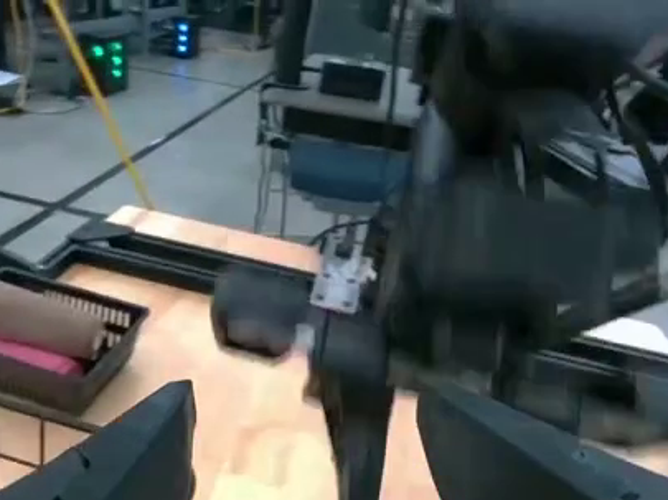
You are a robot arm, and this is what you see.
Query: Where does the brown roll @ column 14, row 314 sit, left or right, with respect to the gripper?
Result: left
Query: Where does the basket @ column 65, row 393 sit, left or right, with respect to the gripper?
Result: left
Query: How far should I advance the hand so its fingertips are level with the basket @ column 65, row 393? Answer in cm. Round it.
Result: 27 cm
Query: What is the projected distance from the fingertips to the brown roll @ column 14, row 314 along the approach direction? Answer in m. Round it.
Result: 0.29 m
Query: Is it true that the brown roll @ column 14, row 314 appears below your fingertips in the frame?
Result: no
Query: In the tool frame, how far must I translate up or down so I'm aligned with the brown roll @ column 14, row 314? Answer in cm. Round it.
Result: 10 cm down
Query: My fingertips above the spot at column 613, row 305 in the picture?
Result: no
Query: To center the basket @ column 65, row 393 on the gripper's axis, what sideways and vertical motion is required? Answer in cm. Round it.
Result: 16 cm left; 15 cm down
